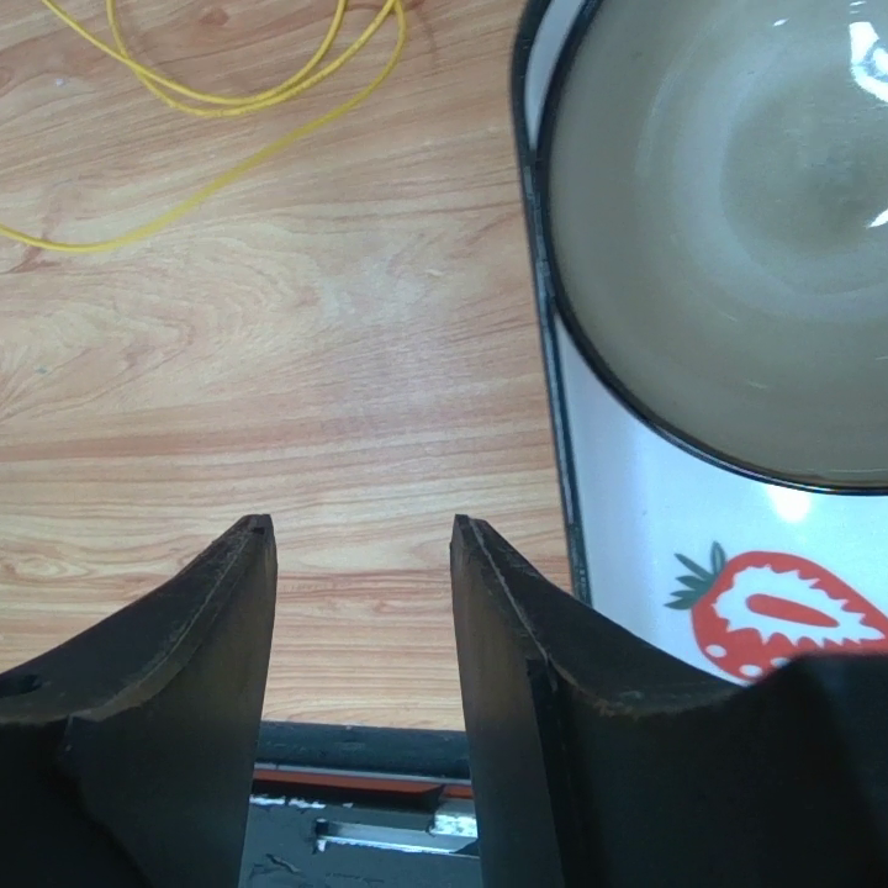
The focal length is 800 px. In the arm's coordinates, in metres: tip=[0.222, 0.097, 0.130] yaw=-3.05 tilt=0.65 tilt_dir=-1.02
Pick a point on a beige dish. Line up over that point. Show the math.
Beige dish: pixel (857, 174)
Going straight down, the gripper lands at: (480, 387)
Gap right in the image ~ 0.093 m
Gap up in the image ~ 0.064 m
Image right, in the arm's axes = (cos(yaw), sin(yaw)) = (cos(-3.05), sin(-3.05)) = (-0.996, -0.091)
Image up, in the arm's axes = (-sin(yaw), cos(yaw)) = (0.091, -0.996)
Move = gap right * image right + gap up * image up = 0.093 * (-0.996, -0.091) + 0.064 * (0.091, -0.996) = (-0.087, -0.072) m
Goal = tip + move = (0.222, 0.097) + (-0.087, -0.072) = (0.135, 0.025) m
Distance to move = sqrt((-0.087)**2 + (-0.072)**2) = 0.113 m
Lined up before the move (within 0.02 m)? 0.113 >= 0.02, so no
